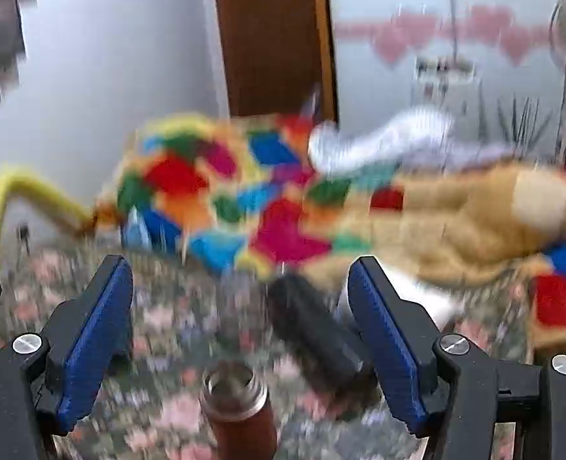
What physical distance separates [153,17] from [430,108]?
1.721m

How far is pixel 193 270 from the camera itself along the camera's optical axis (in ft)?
2.700

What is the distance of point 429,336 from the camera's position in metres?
0.083

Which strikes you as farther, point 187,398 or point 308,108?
point 308,108

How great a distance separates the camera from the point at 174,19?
2.390 m

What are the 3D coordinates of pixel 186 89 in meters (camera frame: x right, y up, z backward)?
(-0.670, 0.975, -2.653)

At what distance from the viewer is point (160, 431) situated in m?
0.409

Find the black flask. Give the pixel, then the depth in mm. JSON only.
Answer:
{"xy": [314, 332], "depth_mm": 459}

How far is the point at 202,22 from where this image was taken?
9.017ft

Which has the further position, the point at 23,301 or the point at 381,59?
the point at 381,59

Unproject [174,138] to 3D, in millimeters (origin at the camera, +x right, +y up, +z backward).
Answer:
(-318, 266, -1132)

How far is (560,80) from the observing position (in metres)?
1.794

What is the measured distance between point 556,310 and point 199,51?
284.4 cm

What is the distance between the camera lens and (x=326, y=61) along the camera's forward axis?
2.153 metres

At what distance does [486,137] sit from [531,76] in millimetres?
450

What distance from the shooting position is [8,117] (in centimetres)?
129.0

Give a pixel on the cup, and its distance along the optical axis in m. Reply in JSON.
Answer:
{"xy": [239, 411], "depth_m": 0.316}

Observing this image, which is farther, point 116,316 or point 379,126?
point 379,126

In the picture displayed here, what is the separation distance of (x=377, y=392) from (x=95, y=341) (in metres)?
0.418
